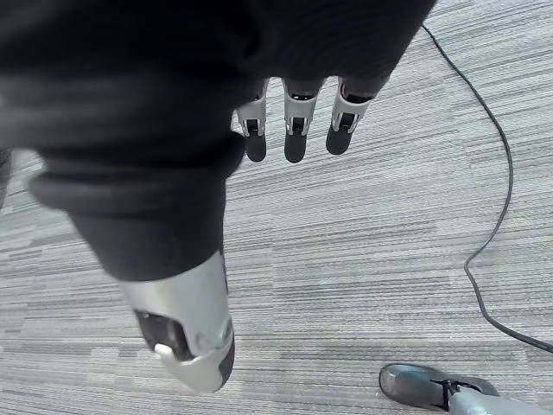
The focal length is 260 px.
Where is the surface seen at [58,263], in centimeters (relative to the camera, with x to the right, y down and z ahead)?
(-88.5, 19.2, 109.2)

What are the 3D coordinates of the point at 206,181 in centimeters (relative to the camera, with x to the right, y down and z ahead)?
(-1.3, -0.7, 5.2)

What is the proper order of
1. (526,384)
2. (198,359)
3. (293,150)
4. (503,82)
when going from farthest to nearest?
(503,82) > (526,384) > (293,150) > (198,359)

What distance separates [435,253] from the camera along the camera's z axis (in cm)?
55.7

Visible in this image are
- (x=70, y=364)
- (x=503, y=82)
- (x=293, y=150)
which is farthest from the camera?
(x=70, y=364)

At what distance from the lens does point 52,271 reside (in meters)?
1.093

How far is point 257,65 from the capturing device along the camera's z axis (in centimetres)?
4.9

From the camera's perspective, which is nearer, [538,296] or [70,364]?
[538,296]

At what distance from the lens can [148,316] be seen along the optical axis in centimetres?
6.1

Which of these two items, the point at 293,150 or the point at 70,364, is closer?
the point at 293,150

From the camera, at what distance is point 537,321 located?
1.537 feet

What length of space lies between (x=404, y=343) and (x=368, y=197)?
12.73 inches

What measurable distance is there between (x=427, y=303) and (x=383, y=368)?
0.524 ft

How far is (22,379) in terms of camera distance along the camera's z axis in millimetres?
935

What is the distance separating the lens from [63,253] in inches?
43.27

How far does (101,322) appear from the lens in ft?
2.787

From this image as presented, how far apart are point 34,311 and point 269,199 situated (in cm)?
110.0

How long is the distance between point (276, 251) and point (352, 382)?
324 mm

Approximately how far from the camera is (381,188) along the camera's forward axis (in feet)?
2.072

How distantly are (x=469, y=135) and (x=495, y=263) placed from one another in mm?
298

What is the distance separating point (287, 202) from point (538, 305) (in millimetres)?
546

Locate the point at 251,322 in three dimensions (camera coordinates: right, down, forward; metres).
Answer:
(-0.043, 0.258, 0.638)

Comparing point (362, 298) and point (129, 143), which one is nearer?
point (129, 143)
